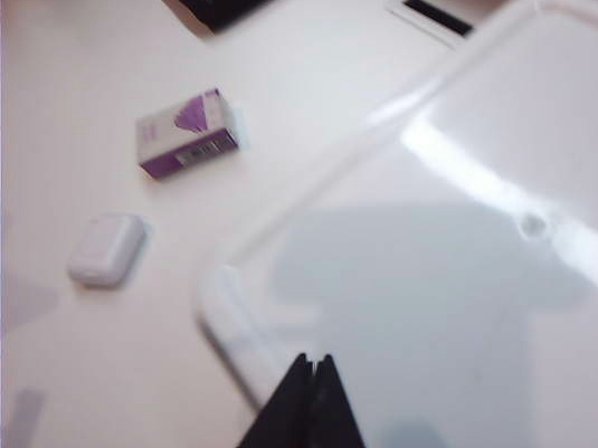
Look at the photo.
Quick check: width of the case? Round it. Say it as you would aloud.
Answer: four centimetres
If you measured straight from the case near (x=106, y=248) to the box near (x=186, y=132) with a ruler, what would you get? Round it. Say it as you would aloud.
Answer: eleven centimetres
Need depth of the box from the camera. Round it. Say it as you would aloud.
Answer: forty-one centimetres
